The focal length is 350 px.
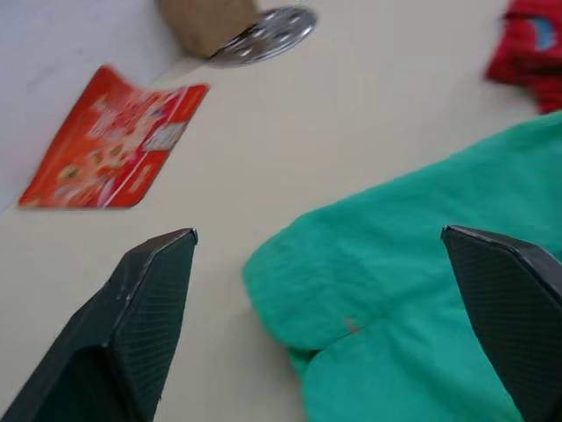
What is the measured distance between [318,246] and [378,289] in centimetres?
4.6

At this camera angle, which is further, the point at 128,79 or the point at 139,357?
the point at 128,79

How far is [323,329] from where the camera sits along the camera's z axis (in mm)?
198

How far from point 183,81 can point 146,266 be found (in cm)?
58.1

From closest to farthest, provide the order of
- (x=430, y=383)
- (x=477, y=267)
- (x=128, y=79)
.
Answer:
(x=477, y=267), (x=430, y=383), (x=128, y=79)

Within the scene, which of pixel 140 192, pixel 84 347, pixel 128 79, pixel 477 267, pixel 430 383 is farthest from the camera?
pixel 128 79

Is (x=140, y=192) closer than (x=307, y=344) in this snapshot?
No

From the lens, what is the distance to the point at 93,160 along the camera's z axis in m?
0.484

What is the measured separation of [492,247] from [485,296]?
0.013 m

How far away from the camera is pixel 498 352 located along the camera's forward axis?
76mm

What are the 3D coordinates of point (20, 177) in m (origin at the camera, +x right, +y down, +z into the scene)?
(-0.356, -0.046, 0.466)

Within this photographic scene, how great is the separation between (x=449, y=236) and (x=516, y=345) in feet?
0.117

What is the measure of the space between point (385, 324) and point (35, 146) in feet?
1.680

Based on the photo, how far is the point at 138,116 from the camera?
0.535 m

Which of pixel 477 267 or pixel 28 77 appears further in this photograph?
pixel 28 77

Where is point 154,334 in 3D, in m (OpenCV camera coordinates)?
(-0.026, 0.025, 0.071)

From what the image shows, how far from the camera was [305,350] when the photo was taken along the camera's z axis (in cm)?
19.8

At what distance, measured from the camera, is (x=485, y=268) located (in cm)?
8.0

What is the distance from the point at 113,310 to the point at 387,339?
162 millimetres

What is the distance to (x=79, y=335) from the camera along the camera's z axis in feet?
0.186

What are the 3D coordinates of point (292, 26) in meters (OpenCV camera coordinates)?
(0.020, -0.327, 0.610)

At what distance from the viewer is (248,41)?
0.620m

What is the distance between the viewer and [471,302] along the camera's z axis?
89mm
